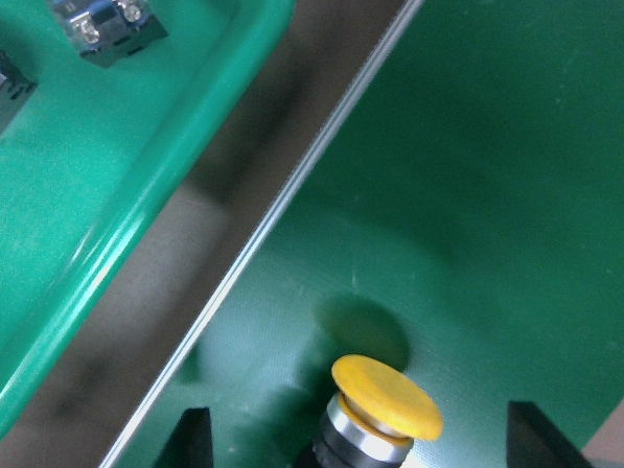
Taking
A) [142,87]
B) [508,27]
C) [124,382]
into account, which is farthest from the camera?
[124,382]

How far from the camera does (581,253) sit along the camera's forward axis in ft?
0.55

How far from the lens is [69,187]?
0.679 feet

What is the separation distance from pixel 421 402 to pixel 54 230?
165 millimetres

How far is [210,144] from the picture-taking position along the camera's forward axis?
21.2 cm

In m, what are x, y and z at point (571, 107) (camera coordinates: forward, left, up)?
(0.157, -0.084, 0.041)

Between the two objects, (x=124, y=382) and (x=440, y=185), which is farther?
(x=124, y=382)

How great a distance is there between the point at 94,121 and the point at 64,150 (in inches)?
0.70

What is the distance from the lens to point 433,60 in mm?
148

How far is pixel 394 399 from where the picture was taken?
149mm

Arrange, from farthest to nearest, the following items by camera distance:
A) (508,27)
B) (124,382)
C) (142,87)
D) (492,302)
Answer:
(124,382), (142,87), (492,302), (508,27)

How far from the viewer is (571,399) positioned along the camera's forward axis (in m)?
0.18

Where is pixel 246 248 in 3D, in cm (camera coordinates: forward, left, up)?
(16.1, 2.2, -0.5)

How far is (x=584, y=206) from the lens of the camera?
16.5 centimetres

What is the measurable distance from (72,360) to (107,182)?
8.7cm

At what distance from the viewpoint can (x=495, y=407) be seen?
0.18m

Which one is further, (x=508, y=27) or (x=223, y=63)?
(x=223, y=63)

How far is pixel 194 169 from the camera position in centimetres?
21.3

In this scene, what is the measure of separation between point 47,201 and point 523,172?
187 mm

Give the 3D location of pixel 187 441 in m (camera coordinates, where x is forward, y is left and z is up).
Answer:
(0.123, 0.032, -0.053)

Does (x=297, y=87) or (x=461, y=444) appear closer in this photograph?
(x=461, y=444)

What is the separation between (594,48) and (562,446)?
0.12 m

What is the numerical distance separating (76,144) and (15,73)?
0.03m
